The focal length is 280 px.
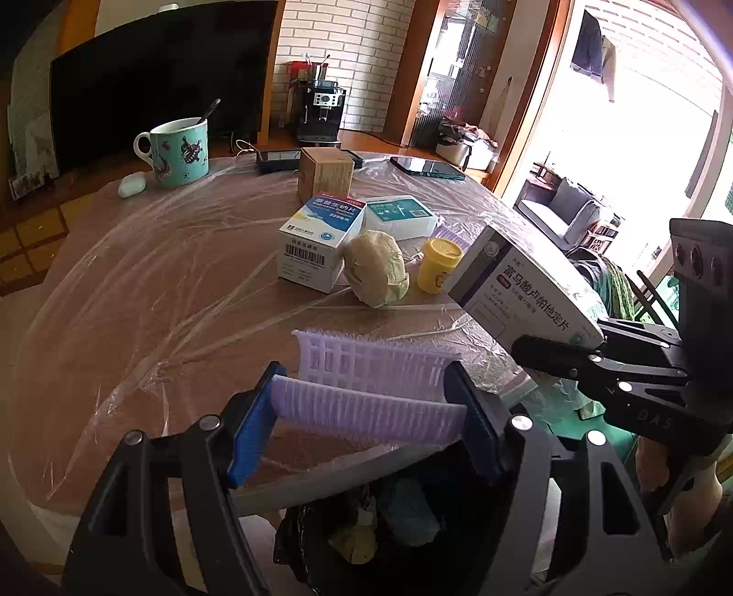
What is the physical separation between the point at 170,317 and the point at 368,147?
1.525m

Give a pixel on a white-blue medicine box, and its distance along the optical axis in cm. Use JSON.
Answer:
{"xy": [321, 245], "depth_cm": 18.7}

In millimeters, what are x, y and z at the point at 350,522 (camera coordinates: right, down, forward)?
(-17, 292, 284)

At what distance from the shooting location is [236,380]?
154 millimetres

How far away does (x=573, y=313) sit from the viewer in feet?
0.390

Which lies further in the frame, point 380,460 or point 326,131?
point 326,131

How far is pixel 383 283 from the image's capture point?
18.7 cm

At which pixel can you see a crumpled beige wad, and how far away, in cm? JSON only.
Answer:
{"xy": [376, 268], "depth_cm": 18.7}

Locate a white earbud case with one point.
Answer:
[132, 184]

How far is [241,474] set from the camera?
0.206ft

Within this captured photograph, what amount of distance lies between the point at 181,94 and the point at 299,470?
5.044ft

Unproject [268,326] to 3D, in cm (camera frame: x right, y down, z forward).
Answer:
(-6.6, 1.8, 18.7)

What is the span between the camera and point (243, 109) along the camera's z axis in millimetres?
1053

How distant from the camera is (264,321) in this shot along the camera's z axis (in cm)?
18.8

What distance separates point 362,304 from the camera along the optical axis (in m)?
0.218

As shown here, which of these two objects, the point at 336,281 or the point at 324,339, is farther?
the point at 336,281

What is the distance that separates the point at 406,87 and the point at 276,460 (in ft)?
6.303

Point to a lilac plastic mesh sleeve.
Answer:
(371, 367)

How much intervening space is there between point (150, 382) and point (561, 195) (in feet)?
9.887

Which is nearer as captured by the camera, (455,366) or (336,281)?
(455,366)

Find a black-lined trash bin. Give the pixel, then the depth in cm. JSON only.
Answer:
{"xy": [367, 541], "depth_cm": 27.7}

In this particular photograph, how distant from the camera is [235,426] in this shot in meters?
0.072
